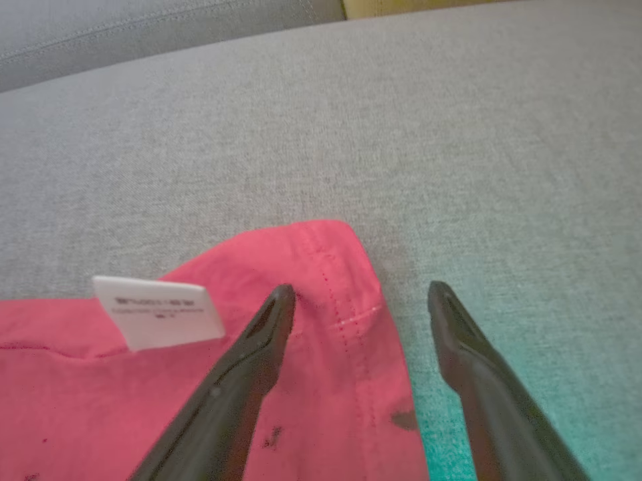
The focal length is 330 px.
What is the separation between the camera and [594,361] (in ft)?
0.306

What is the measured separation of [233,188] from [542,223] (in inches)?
5.12

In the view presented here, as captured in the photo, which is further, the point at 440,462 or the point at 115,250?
the point at 115,250

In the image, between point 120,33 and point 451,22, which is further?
point 120,33

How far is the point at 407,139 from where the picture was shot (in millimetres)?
156

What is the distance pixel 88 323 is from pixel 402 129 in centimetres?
15.2

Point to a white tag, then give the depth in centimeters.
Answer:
(158, 310), 9.3 centimeters

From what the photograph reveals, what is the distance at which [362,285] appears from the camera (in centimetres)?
11.0

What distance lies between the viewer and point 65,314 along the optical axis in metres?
0.126

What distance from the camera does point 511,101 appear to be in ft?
0.532

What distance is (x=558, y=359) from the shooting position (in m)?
0.096

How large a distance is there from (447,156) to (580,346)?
9.2 cm

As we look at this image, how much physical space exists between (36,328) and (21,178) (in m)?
0.105

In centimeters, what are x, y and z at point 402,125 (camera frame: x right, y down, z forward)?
(4.0, -5.6, 16.2)

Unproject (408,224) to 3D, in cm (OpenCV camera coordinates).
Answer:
(3.5, -0.7, 13.0)

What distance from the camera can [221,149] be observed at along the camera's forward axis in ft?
0.559

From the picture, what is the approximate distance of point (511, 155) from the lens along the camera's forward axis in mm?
142

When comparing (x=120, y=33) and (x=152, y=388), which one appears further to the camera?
(x=120, y=33)
